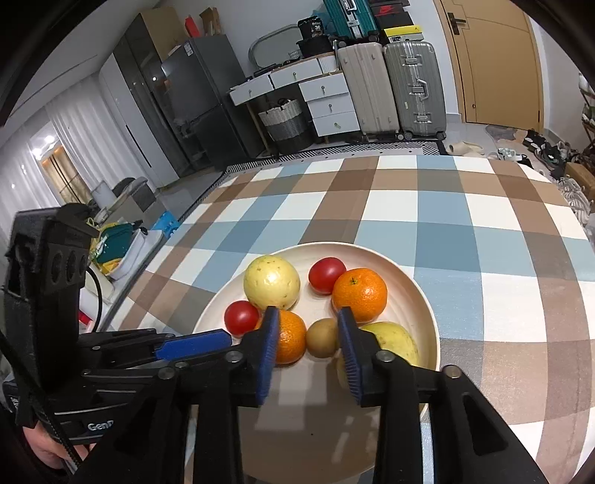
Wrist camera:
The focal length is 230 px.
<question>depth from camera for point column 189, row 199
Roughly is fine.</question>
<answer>Somewhere near 2034mm.</answer>
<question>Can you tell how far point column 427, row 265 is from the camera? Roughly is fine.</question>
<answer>That's 191mm.</answer>
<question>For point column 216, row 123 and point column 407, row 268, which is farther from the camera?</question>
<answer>My answer is point column 216, row 123.</answer>
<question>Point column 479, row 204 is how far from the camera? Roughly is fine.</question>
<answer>About 216mm from the camera.</answer>
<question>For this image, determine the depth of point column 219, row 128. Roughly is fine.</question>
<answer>It's 1896mm away.</answer>
